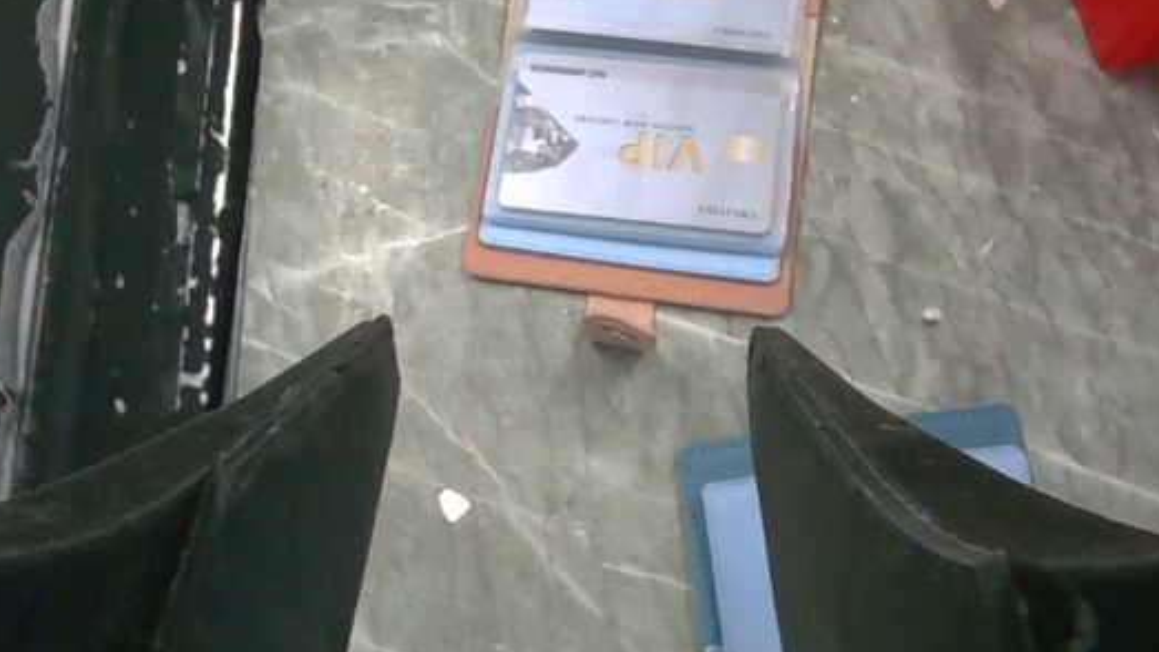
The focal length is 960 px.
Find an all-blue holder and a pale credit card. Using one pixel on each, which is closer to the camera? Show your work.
All-blue holder: at (725, 540), depth ~ 27.9 cm
Pale credit card: at (641, 140), depth ~ 30.9 cm
Compare the depths: 27.9 < 30.9
Closer: all-blue holder
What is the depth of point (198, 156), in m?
0.33
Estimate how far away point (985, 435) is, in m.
0.29
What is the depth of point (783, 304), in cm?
30.2
